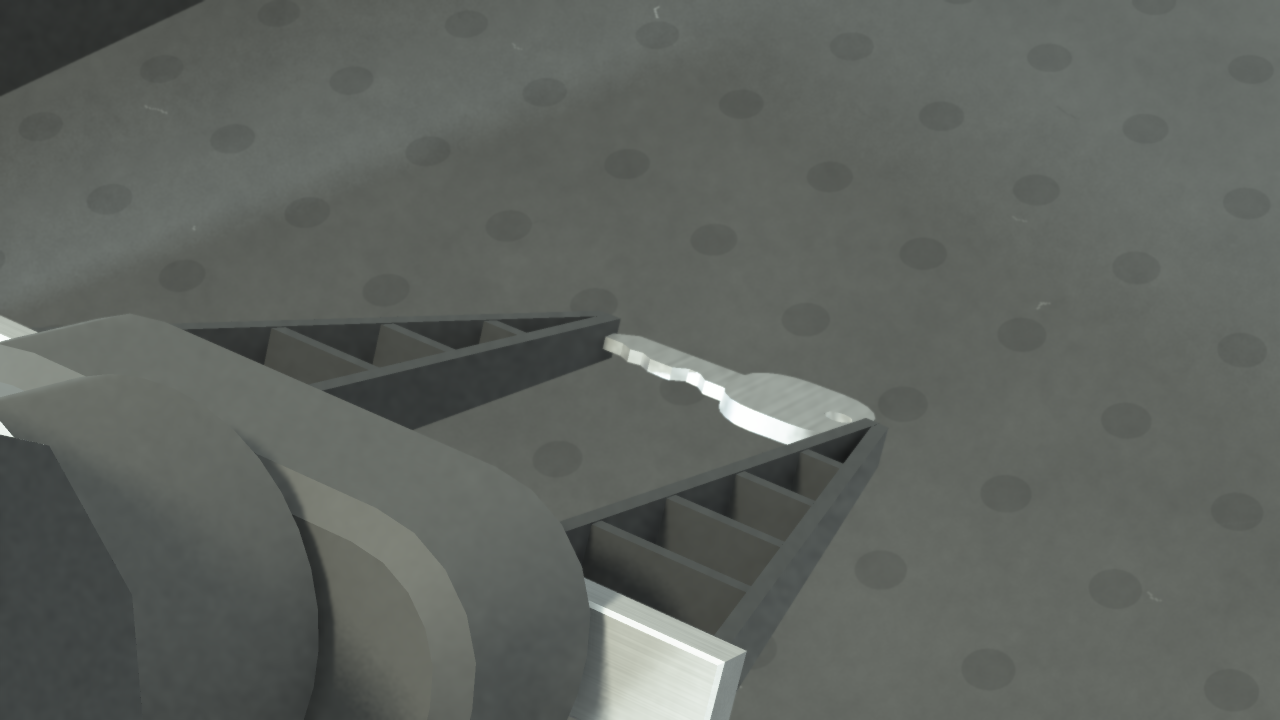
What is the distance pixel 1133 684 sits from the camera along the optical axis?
0.748 metres

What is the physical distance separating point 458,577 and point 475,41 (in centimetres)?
61.0

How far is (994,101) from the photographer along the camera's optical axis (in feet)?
2.948

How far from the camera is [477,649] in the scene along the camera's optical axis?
33.0 centimetres

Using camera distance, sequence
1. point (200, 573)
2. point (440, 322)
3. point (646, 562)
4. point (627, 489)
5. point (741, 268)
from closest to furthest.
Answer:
point (200, 573)
point (646, 562)
point (440, 322)
point (627, 489)
point (741, 268)

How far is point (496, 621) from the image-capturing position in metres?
0.334

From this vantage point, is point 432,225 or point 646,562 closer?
point 646,562

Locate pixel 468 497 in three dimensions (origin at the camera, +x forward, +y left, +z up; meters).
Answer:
(0.343, 0.018, -0.015)

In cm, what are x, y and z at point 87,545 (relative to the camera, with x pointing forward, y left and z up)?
(25.2, 4.4, -1.5)

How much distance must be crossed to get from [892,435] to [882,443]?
0.364m

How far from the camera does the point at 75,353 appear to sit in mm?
356

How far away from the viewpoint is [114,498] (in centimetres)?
31.3

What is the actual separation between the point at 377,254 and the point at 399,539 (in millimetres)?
540

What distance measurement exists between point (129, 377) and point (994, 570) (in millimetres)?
461

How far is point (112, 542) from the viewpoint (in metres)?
0.309

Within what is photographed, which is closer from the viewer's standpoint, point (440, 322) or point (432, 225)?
point (440, 322)

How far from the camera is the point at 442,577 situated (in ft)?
1.082
